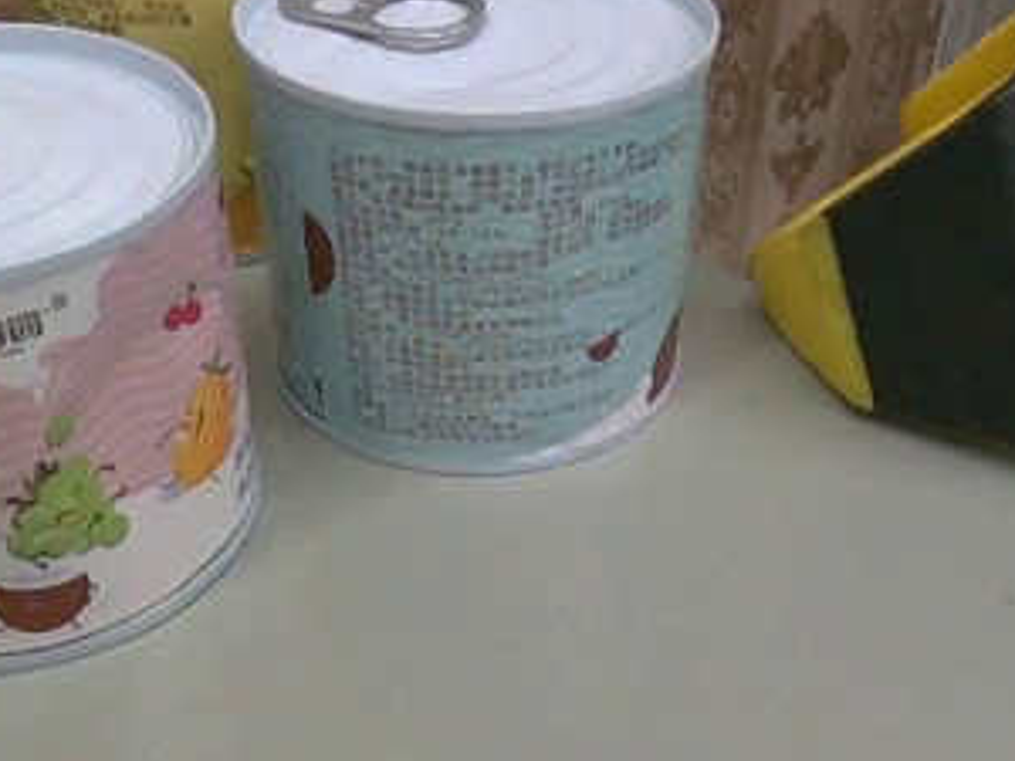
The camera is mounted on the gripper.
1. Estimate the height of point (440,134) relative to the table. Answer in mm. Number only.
58
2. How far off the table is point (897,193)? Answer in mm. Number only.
41
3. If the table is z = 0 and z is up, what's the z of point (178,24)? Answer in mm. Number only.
48
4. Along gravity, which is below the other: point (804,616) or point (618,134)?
point (804,616)
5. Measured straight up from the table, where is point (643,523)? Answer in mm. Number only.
0
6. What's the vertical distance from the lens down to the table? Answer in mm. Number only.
137
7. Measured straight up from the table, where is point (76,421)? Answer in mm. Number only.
37
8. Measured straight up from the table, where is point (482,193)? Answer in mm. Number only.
50
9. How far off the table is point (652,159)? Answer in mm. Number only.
50
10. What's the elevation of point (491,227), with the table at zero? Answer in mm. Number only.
44
